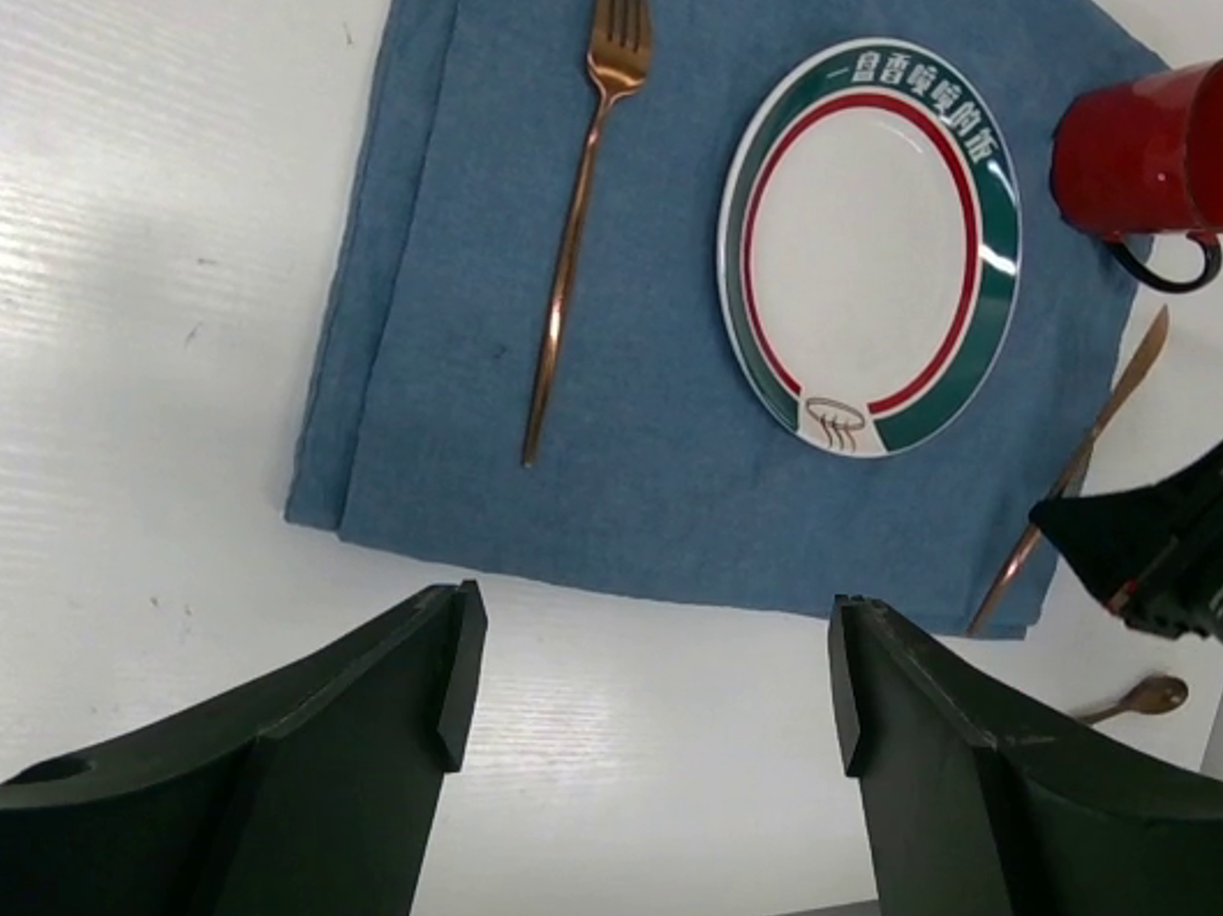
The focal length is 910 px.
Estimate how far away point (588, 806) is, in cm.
45.3
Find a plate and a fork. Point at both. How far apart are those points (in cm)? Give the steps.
Plate: pixel (868, 225), depth ≈ 46.1 cm
Fork: pixel (618, 61), depth ≈ 36.8 cm
Gap in the image plane ≈ 12.6 cm
Depth gap = 46.1 − 36.8 = 9.3 cm
Distance = √(gap in the image plane² + depth gap²) = √(12.6² + 9.3²) = 15.7 cm
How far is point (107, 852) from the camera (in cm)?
6.1
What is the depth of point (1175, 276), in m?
0.616
